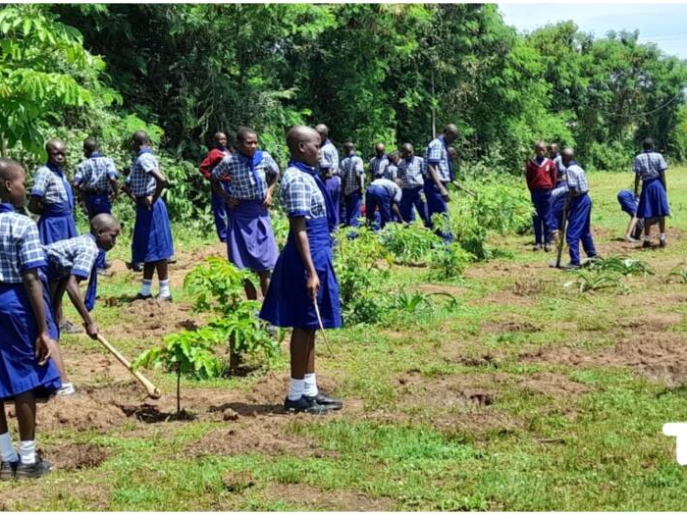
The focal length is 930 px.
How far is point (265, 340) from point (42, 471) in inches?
83.3

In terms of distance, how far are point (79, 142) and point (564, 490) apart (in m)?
12.9

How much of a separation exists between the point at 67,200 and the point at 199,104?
11.3 m

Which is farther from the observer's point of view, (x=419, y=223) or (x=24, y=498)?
(x=419, y=223)

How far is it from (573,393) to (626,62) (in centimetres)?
4096

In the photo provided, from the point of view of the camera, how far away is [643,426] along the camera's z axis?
531 cm

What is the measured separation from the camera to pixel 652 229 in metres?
16.4

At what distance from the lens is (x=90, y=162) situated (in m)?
10.1

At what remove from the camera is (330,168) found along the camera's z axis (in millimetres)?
13109

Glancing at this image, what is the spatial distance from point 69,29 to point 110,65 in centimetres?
1267

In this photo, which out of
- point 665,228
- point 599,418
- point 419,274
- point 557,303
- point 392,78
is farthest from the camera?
point 392,78

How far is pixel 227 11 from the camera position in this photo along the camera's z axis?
18988 millimetres

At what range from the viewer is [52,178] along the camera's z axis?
8.18m

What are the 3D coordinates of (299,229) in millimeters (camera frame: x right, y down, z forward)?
(-263, -172, 5622)

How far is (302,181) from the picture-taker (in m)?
5.64

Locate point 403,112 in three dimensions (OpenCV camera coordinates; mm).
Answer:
(1869, -4492, 28686)

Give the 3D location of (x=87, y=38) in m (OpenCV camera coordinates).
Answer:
(-5.02, -4.30, 18.46)

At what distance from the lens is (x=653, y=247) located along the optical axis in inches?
558

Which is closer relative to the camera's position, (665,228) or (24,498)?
(24,498)

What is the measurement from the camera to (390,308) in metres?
8.80

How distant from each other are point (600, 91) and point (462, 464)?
130ft

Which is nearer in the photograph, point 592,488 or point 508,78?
point 592,488

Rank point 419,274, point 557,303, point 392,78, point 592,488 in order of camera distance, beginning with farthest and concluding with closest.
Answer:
point 392,78
point 419,274
point 557,303
point 592,488
